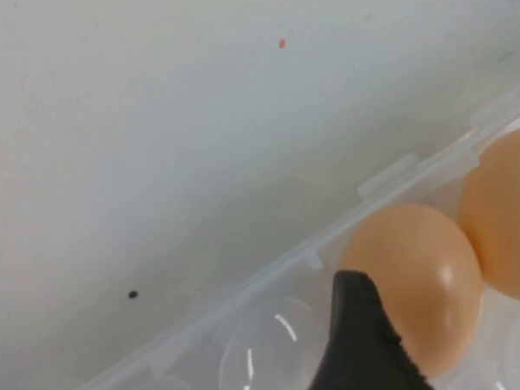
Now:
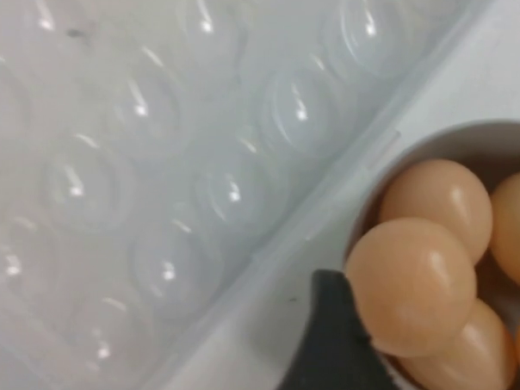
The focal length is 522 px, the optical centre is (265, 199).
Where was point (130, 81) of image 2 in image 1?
out of view
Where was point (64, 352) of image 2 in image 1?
out of view
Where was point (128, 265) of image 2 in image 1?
out of view
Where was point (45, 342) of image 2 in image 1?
out of view
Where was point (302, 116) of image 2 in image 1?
out of view
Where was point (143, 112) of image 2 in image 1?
out of view
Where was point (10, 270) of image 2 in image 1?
out of view
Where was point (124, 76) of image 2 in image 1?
out of view
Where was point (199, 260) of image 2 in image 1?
out of view
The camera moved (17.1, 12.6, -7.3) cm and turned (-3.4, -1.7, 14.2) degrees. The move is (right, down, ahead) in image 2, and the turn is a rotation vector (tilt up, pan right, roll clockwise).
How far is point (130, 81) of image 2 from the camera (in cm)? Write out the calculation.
In image 1: out of view, so can't triangulate
Depth by eye ≈ 25.0 cm
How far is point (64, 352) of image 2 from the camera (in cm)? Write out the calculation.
In image 1: out of view, so can't triangulate
Depth by eye ≈ 25.6 cm
